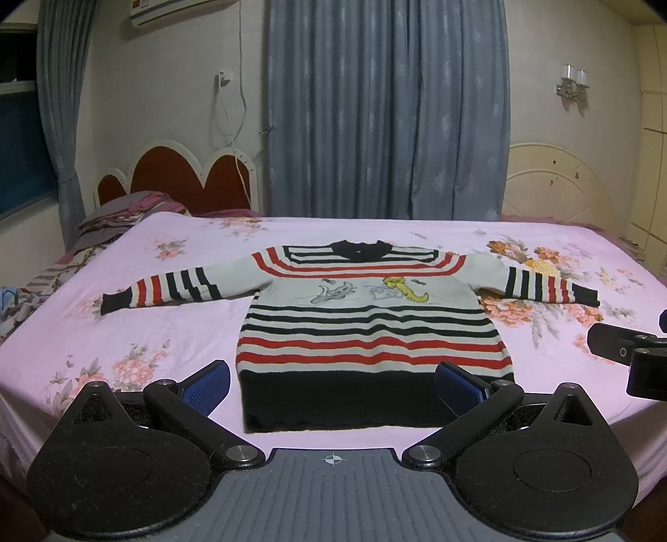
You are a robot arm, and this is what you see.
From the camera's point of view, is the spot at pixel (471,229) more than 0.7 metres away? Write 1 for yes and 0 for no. 1
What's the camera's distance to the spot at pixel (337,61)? 1.6 metres
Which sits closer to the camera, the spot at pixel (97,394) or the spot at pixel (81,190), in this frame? the spot at pixel (97,394)
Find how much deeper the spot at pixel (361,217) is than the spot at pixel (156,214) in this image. 1.0 metres
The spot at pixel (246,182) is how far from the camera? 2.0 metres
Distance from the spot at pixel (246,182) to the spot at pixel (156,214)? 1.0 metres
